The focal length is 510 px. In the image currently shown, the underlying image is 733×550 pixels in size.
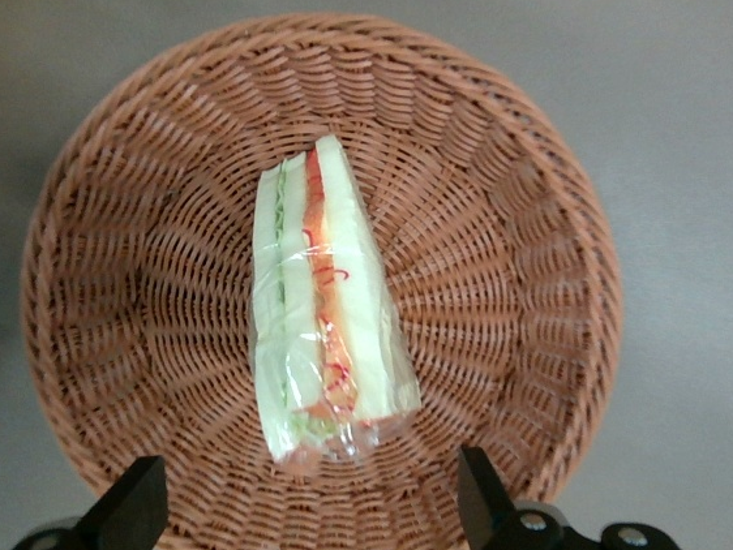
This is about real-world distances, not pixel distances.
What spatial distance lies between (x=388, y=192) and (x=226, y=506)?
20.2 cm

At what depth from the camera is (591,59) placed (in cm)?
27.6

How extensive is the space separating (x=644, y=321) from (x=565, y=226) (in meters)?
0.10

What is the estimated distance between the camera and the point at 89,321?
0.906 ft

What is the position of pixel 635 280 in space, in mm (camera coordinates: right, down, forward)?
(159, 4, 290)

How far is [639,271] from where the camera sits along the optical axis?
0.29 m

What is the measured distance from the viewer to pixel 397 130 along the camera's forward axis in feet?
0.90

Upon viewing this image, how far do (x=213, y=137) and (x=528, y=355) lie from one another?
0.686ft

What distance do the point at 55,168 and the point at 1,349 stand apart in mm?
146

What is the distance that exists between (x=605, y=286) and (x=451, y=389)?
0.338ft

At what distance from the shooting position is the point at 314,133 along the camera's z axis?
27.5cm

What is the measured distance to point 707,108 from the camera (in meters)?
0.28

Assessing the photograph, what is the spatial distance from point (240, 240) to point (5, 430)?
7.97 inches

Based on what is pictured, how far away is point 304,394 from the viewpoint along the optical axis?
175mm

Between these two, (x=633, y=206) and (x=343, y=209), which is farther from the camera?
(x=633, y=206)

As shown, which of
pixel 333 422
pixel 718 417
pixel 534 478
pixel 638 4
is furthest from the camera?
pixel 718 417

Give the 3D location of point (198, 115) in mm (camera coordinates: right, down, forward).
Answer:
(-84, -80, 258)

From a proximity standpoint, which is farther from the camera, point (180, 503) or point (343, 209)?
point (180, 503)

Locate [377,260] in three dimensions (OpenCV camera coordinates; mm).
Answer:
(5, -6, 214)

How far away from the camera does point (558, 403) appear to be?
0.830 feet

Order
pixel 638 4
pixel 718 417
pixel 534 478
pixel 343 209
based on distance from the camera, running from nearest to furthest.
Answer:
pixel 343 209 → pixel 534 478 → pixel 638 4 → pixel 718 417

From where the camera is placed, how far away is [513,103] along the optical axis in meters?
0.23

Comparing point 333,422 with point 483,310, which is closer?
point 333,422
